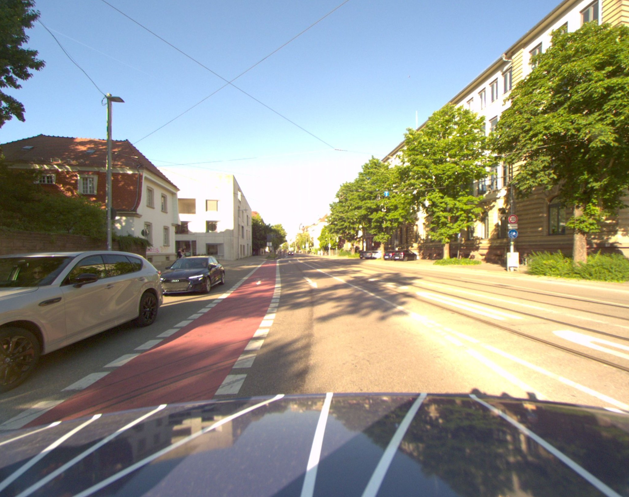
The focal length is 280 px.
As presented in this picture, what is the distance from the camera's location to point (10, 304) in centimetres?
376

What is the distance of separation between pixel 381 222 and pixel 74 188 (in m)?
32.3

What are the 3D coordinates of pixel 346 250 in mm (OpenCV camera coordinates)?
(8272, 571, 68120)

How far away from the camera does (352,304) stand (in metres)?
8.51

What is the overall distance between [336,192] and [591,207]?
145ft

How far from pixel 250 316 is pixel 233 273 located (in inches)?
572

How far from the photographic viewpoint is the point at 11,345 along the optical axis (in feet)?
11.7

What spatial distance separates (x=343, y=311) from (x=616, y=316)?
21.7 ft

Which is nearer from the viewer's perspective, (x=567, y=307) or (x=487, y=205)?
(x=567, y=307)

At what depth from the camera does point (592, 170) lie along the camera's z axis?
1390cm

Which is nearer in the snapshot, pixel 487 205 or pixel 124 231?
pixel 124 231

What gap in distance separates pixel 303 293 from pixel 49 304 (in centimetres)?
762

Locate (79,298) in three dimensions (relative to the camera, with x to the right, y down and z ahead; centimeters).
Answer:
(-367, 78, 456)

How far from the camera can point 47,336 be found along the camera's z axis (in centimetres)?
393

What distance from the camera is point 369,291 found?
35.3ft

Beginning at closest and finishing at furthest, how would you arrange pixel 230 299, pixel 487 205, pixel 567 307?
pixel 567 307 < pixel 230 299 < pixel 487 205

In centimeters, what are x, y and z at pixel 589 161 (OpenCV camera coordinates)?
(1432, -450, 1369)

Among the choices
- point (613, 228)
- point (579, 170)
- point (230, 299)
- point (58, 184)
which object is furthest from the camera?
point (58, 184)

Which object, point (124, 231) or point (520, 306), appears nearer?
point (520, 306)

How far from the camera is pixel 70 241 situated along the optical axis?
1415cm

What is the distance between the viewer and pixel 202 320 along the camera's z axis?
7.20 meters

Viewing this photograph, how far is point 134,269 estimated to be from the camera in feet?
20.5

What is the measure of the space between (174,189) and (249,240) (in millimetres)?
36688
